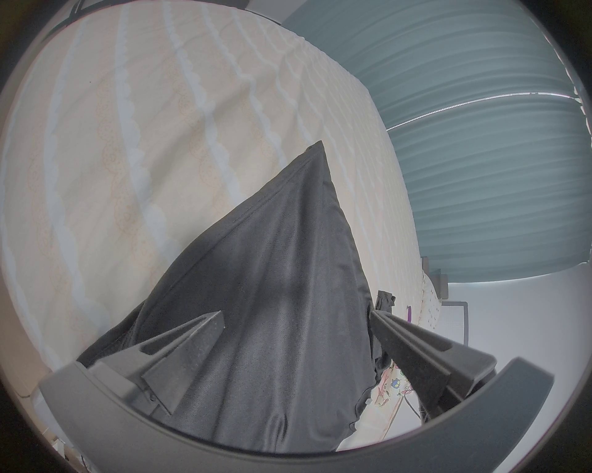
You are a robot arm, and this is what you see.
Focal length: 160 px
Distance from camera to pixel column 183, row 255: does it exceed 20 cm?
nope

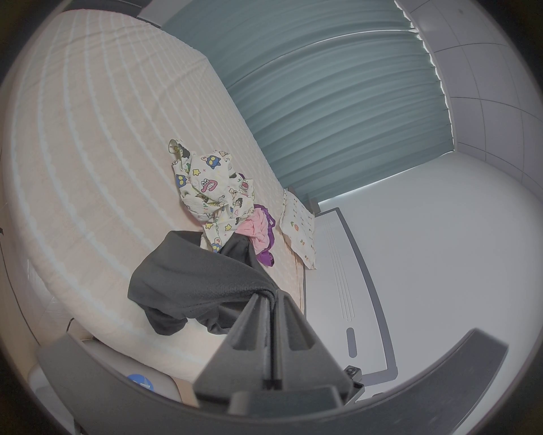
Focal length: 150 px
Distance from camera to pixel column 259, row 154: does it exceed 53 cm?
yep

